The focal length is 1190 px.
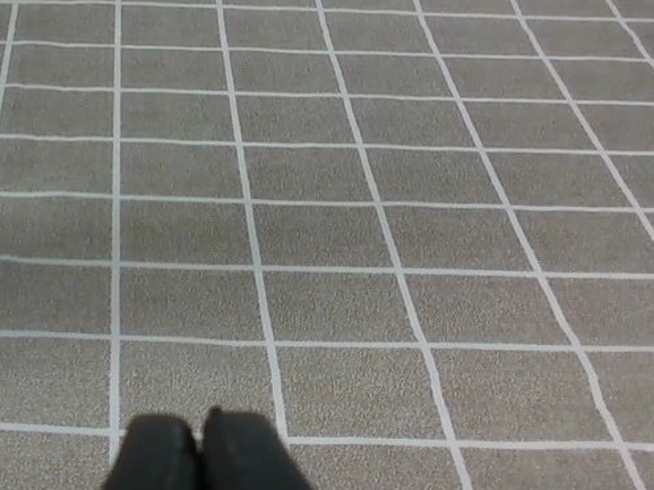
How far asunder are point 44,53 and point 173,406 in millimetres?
230

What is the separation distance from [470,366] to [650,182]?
14.9 centimetres

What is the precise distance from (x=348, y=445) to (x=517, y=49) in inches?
11.20

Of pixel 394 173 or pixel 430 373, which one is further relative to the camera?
pixel 394 173

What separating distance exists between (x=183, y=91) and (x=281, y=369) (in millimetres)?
178

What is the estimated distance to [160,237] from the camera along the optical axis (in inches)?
17.00

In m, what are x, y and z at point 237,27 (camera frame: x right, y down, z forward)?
(-0.042, -0.105, 0.572)

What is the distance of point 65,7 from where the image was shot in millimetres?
568

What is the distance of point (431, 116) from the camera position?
0.525 metres

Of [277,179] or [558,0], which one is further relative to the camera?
[558,0]

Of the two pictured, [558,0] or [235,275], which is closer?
[235,275]

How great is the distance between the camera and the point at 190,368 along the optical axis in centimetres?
37.9

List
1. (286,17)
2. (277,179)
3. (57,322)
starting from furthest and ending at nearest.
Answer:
(286,17) → (277,179) → (57,322)

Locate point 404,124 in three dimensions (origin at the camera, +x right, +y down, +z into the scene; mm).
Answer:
(33, -52, 519)

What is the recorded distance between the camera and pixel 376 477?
0.353 meters

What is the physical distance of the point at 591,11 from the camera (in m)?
0.627

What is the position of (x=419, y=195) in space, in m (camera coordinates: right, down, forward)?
(0.036, -0.019, 0.476)

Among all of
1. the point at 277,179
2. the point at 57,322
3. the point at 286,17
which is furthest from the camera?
the point at 286,17

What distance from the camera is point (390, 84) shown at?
54.3 cm

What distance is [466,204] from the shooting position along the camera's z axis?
1.556 feet

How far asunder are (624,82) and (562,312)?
18.2 cm

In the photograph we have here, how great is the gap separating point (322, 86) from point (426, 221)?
0.105 meters

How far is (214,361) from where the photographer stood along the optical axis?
382 millimetres
